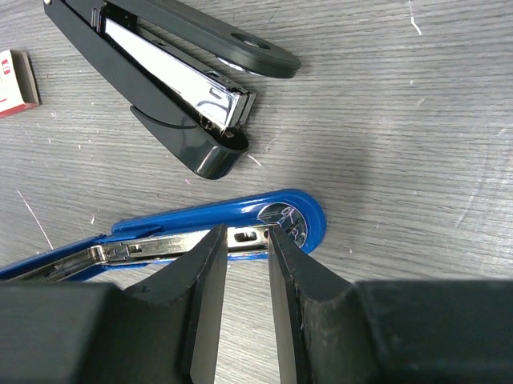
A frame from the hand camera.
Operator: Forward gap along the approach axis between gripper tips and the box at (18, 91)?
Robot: 4.8 in
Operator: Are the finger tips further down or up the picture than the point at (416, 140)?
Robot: Down
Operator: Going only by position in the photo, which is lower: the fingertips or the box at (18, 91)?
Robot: The fingertips
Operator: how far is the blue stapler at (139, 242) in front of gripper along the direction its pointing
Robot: 0.7 in
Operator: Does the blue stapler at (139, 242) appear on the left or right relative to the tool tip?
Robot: Left
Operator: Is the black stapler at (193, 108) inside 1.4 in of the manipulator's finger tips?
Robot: No
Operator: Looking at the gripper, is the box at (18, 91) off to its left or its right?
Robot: Left
